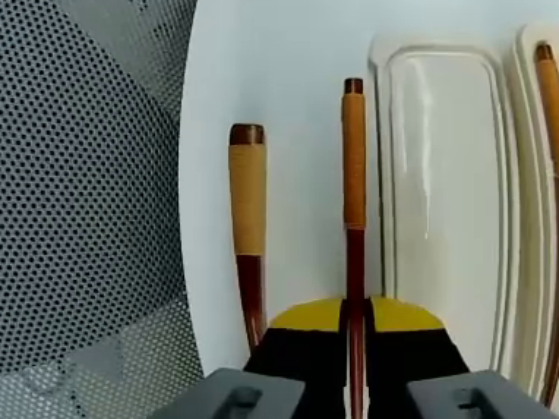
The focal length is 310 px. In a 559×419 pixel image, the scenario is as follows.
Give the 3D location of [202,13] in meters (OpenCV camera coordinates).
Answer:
(-0.049, -0.104, 0.144)

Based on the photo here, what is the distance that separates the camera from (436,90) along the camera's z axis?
0.367ft

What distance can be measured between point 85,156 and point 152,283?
3.13 inches

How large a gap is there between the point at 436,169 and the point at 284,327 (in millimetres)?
85

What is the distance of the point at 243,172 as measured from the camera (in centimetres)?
13.2

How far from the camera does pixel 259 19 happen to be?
13.5 cm

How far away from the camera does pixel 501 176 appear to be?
0.106 metres

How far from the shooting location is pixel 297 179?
13.2 centimetres

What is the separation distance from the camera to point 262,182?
0.436 feet

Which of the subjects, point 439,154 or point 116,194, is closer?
point 439,154

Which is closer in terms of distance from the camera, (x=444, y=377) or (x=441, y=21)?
(x=444, y=377)

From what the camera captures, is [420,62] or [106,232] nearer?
[420,62]

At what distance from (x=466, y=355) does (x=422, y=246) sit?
0.198 ft

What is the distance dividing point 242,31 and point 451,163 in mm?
119

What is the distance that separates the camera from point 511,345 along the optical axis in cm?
10.7

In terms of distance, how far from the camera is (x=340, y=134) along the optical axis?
126 millimetres

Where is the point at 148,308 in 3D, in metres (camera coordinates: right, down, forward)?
(-0.080, 0.060, 0.169)

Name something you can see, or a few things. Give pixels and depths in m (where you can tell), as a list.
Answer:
- mesh chair (28, 142)
- cutlery case (449, 214): 0.114 m
- thin stick (354, 199): 0.121 m
